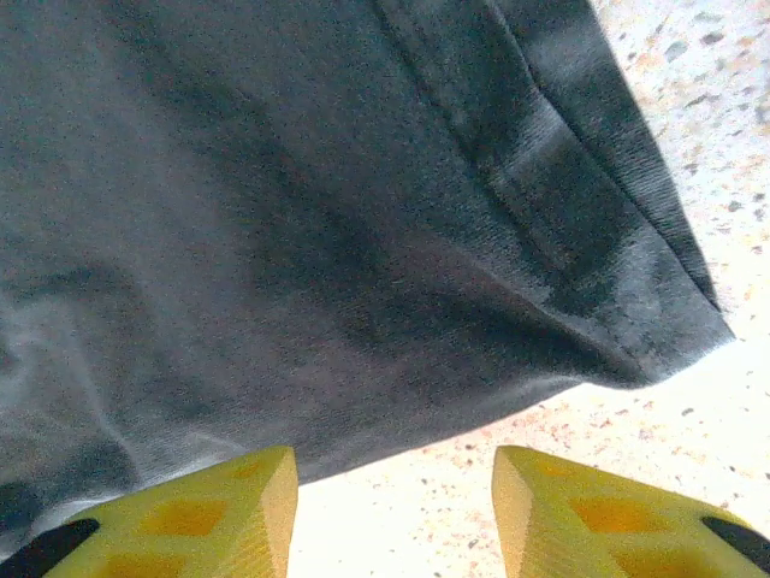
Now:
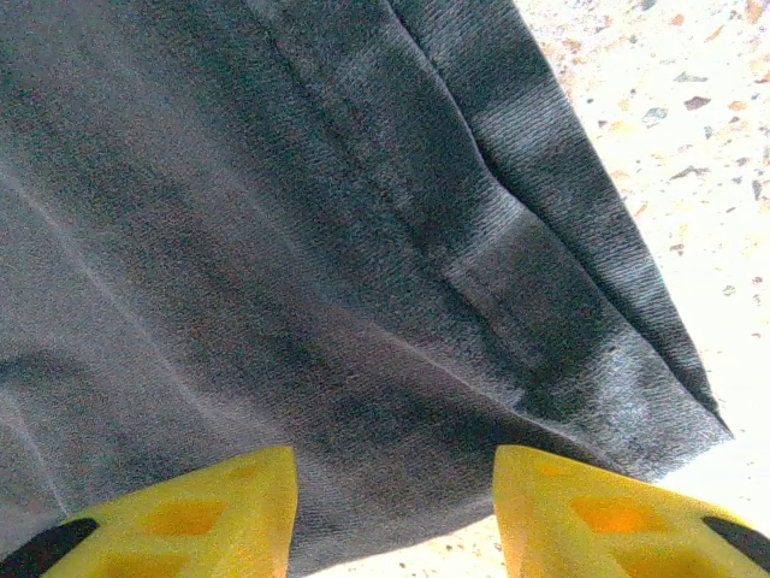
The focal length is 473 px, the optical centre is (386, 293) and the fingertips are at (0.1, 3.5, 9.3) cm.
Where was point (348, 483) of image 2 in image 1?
[390, 372]
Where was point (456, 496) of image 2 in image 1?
[488, 386]
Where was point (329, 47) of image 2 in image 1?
out of view
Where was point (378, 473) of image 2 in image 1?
[419, 363]
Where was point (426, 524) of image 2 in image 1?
[457, 413]
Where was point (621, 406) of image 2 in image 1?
[637, 300]
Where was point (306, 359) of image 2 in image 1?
[360, 261]
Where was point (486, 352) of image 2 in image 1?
[522, 252]
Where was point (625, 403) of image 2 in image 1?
[640, 298]
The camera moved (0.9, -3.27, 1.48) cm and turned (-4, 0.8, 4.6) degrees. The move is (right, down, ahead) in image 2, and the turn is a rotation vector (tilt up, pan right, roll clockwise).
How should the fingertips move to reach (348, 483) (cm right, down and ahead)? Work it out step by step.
Match in image 1: (390, 372)
Lens distortion: small
Corrected for the turn = (390, 372) rotated by (4, -0.8, -4.6) degrees = (388, 338)
Parallax in y = 338 - 483 = -145 px
Pixels from centre = 338 - 293 = 45 px
Depth = (focal length · move down - pixels from centre · move ahead) / parallax = (473 · (-3.27) - 45 · 1.48) / (-145) = (-1546.71 - 66.6) / (-145) = -1613.31 / (-145) = 11.1 cm
Right of the camera = (x - centre x) · depth / focal length = (348 - 386) · 11.1 / 473 = -0.9 cm
Down from the camera = (y - centre y) · depth / focal length = (483 - 293) · 11.1 / 473 = 4.5 cm
Offset = (right, down, depth) - fingertips = (-0.9, 4.5, 11.1) - (0.1, 3.5, 9.3) = (-1.0, 1.0, 1.8) cm
Would closing now pinch that exact spot? maybe
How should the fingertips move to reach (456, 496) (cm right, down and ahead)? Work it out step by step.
Match in image 1: (488, 386)
Lens distortion: small
Corrected for the turn = (488, 386) rotated by (4, -0.8, -4.6) degrees = (486, 344)
Parallax in y = 344 - 496 = -152 px
Pixels from centre = 344 - 293 = 51 px
Depth = (focal length · move down - pixels from centre · move ahead) / parallax = (473 · (-3.27) - 51 · 1.48) / (-152) = (-1546.71 - 75.48) / (-152) = -1622.19 / (-152) = 10.7 cm
Right of the camera = (x - centre x) · depth / focal length = (456 - 386) · 10.7 / 473 = 1.6 cm
Down from the camera = (y - centre y) · depth / focal length = (496 - 293) · 10.7 / 473 = 4.6 cm
Offset = (right, down, depth) - fingertips = (1.6, 4.6, 10.7) - (0.1, 3.5, 9.3) = (1.5, 1.1, 1.4) cm
Would closing now pinch that exact spot? maybe
